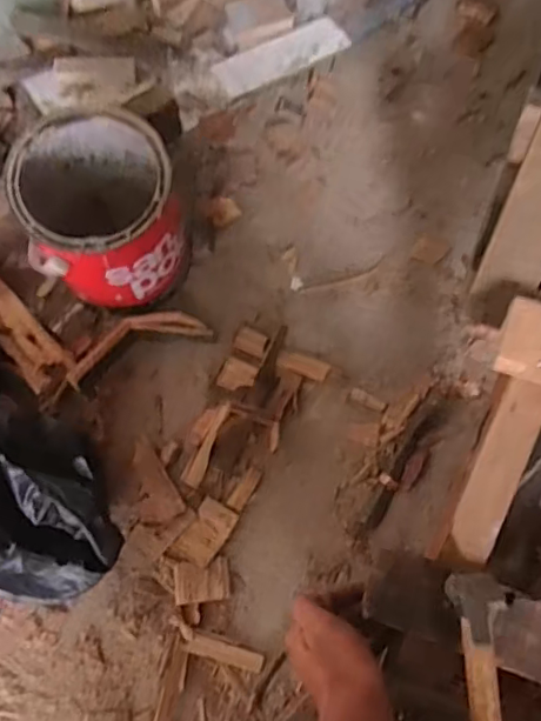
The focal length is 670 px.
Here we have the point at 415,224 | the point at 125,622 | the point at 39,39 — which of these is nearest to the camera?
the point at 125,622

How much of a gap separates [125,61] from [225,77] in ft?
0.434

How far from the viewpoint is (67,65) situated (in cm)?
90.3

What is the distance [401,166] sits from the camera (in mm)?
832

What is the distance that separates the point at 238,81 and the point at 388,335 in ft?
1.303

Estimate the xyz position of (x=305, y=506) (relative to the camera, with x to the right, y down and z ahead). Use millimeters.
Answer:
(35, 148, 663)

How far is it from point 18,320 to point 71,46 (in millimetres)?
405

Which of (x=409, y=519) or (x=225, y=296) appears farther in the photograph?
(x=225, y=296)

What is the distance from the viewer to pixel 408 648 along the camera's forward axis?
48.5 centimetres

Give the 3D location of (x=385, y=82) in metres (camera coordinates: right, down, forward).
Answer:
(0.148, -0.352, 0.886)

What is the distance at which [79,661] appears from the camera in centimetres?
61.3

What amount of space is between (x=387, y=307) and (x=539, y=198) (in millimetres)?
275

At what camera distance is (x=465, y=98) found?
873 mm

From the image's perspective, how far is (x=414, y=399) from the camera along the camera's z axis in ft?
2.307

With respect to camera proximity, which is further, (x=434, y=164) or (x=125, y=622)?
(x=434, y=164)

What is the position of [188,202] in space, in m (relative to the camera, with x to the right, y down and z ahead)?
(-0.095, -0.183, 0.809)

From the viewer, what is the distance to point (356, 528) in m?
0.650

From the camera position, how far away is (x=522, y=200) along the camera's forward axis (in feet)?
1.631

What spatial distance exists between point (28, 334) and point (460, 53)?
64.9 cm

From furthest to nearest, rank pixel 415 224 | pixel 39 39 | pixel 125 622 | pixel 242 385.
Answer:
pixel 39 39
pixel 415 224
pixel 242 385
pixel 125 622

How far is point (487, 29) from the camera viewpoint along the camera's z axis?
91.4 centimetres

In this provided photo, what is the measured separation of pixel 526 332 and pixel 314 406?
10.08 inches

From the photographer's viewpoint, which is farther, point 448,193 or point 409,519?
point 448,193
